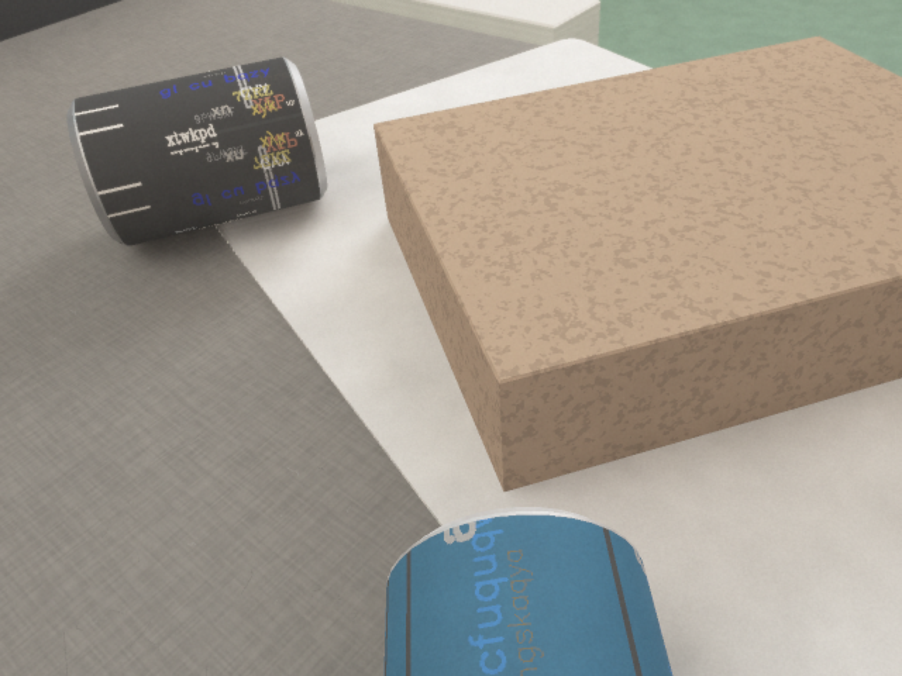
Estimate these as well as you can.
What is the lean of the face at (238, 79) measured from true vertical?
78 degrees
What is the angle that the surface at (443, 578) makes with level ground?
31 degrees
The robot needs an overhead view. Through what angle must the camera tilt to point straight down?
48 degrees
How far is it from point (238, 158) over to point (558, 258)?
17.6cm
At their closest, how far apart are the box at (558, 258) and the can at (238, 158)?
2.8cm
